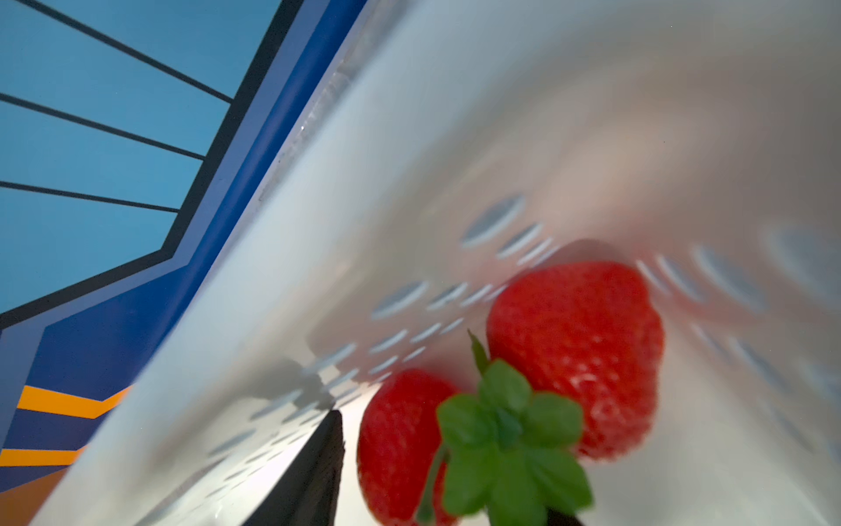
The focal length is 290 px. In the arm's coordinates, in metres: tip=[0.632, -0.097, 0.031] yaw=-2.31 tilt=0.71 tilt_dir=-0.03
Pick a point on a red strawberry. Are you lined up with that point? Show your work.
Red strawberry: at (390, 459)
Going straight down, the gripper lands at: (413, 425)
Gap right in the picture: about -0.002 m
Gap up in the picture: about -0.006 m
Picture right, in the arm's axes = (cos(yaw), sin(yaw)) = (cos(-2.31), sin(-2.31)) = (-0.674, -0.739)
Picture up, in the arm's axes = (-sin(yaw), cos(yaw)) = (0.739, -0.674)
Move = gap right * picture right + gap up * picture up = -0.002 * (-0.674, -0.739) + (-0.006) * (0.739, -0.674) = (-0.003, 0.006) m
Target = tip + move = (0.632, -0.097) + (-0.003, 0.006) = (0.629, -0.091) m
Distance to move = sqrt((-0.003)^2 + 0.006^2) = 0.007 m
Lined up (within 0.02 m)? 0.007 < 0.02, so yes
